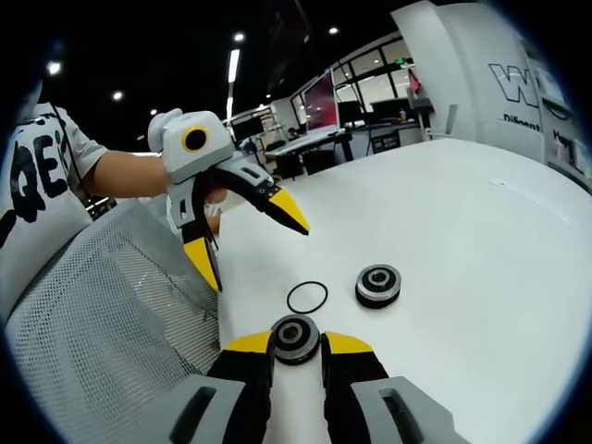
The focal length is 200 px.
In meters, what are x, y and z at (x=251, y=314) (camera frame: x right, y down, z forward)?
(-0.051, 0.086, 0.196)

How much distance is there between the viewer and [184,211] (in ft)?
0.56

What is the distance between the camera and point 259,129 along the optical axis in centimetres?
313.4

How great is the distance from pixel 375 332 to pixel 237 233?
323 mm

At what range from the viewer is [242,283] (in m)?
0.24

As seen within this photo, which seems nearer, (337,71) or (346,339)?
(346,339)

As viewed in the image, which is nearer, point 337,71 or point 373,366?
point 373,366

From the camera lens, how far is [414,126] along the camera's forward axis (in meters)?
1.70

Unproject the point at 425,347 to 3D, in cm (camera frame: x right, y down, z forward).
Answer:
(9.8, 8.7, 10.9)

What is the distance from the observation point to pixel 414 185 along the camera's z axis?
34.3 centimetres

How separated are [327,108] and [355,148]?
1.37 metres

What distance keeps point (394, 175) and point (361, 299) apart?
1.213 ft

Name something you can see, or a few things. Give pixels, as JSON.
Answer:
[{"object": "loose black rubber ring", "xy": [307, 297]}]

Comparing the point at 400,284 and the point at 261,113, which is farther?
the point at 261,113

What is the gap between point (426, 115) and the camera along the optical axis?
159.1 cm

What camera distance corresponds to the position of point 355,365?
0.07 metres

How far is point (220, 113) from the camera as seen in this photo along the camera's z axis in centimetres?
392.9

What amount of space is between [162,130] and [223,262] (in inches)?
8.80
